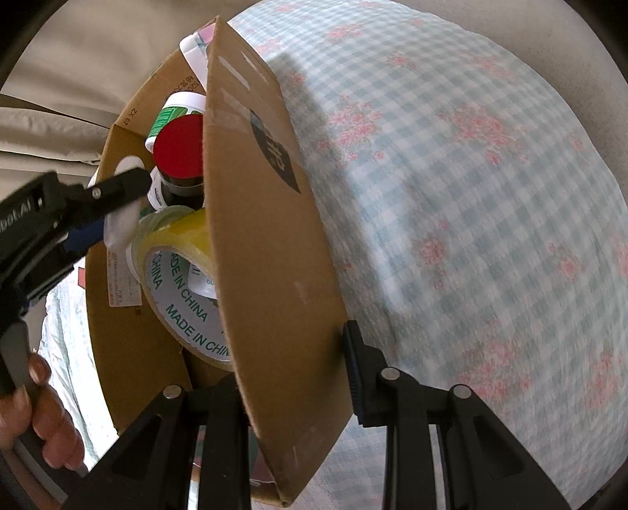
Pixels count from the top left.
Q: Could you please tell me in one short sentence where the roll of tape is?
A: The roll of tape is inside the cardboard box, next to the container with the red lid.
Q: quick q: the blue checked floral cover at (471, 197) under 10 cm from the cam? Return a boolean.
A: False
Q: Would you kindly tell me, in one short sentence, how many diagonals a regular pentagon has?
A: A regular pentagon has five diagonals.
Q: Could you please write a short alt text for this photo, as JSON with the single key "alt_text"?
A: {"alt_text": "A gripper at the side of an open cardboard box holding tape and capped containers, on a checked floral fabric."}
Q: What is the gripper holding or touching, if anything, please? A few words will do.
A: The side of a cardboard box
Q: how much further back is the spot at (333, 89) compared to the spot at (458, 354)
Give it in centimeters. Round it. Digits only.
A: 9
